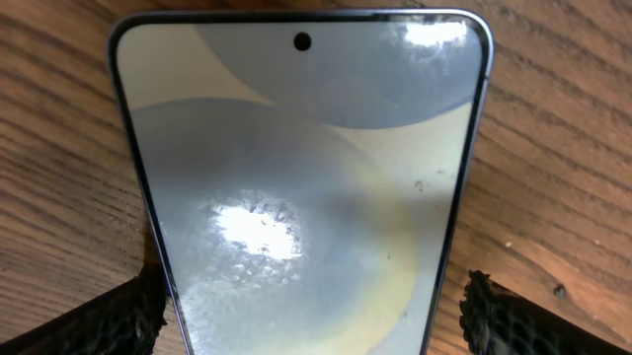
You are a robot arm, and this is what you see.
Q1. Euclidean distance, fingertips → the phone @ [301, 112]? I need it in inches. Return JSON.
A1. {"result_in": 2.1}

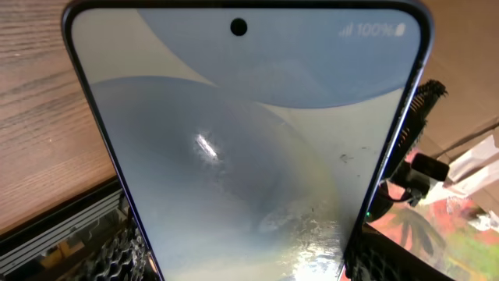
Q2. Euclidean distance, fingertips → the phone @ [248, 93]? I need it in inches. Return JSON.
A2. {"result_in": 2.2}

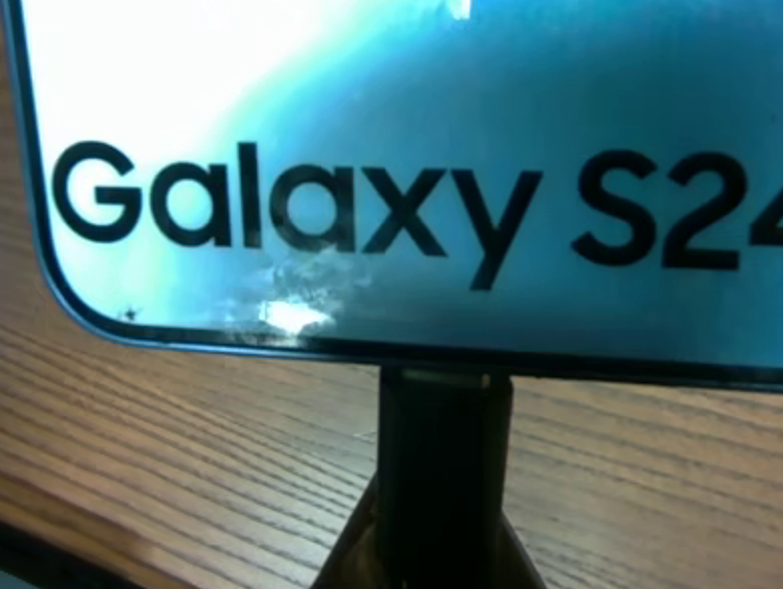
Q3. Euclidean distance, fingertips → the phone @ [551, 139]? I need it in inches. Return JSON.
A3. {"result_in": 2.5}

